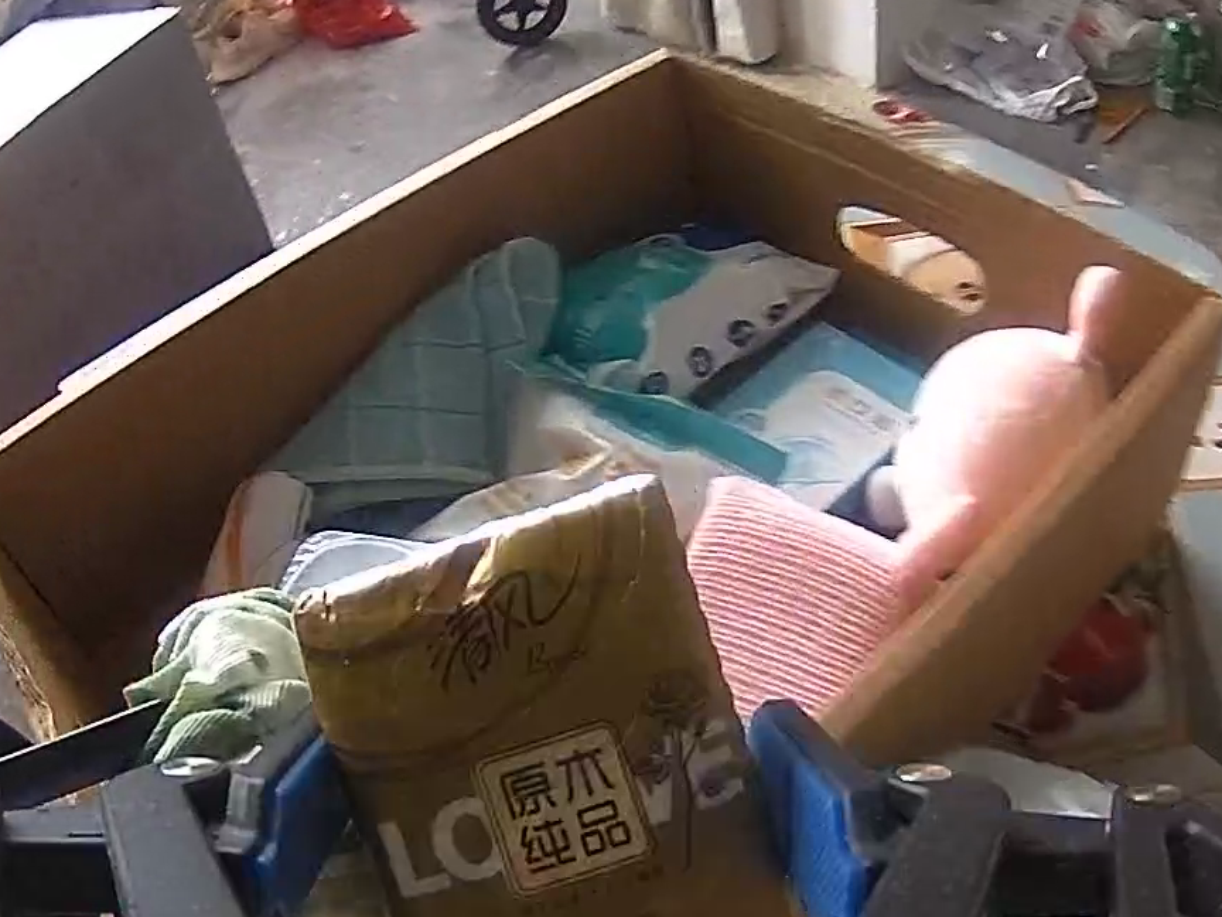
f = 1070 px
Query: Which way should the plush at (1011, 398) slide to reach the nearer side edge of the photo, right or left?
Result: Right
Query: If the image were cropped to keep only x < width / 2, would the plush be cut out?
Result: Yes
